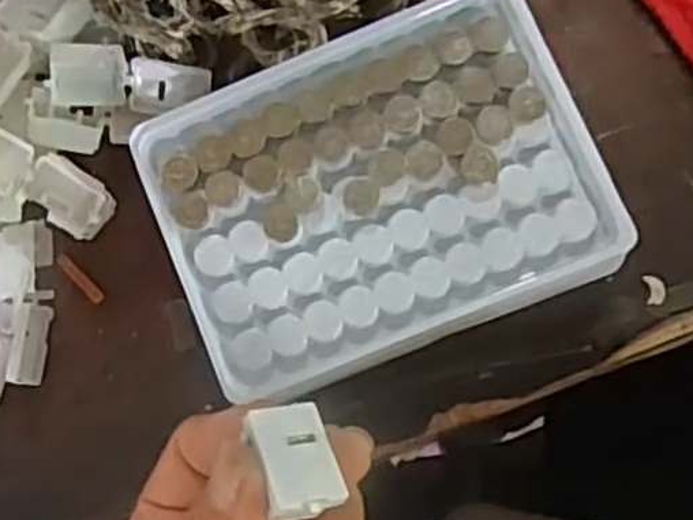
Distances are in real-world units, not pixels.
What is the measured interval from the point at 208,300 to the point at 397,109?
0.08m

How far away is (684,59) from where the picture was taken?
12.48 inches

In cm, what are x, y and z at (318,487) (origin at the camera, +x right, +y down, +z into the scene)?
(-0.7, 5.5, 21.8)

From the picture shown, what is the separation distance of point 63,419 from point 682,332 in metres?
0.21

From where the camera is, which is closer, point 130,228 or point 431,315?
point 431,315

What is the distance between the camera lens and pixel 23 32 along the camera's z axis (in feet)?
0.96

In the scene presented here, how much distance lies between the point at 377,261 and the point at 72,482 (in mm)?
129

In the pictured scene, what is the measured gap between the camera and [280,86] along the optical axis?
29.1 centimetres

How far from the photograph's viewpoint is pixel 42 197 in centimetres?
29.8

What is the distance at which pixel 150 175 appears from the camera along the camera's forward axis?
28.7 cm

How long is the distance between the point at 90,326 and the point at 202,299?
5.5 centimetres

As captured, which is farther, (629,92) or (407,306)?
(629,92)

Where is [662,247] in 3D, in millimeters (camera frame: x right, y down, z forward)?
(101, -4, 308)

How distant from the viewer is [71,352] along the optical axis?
0.31 meters

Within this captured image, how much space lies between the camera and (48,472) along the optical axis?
30.4 cm

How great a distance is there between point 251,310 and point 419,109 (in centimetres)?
8.0

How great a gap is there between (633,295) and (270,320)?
4.69 inches

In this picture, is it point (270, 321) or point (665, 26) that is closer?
point (270, 321)

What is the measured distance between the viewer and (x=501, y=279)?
0.28 metres

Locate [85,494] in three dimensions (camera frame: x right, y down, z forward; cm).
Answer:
(-8.9, 8.0, 30.2)

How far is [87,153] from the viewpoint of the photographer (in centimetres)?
31.0
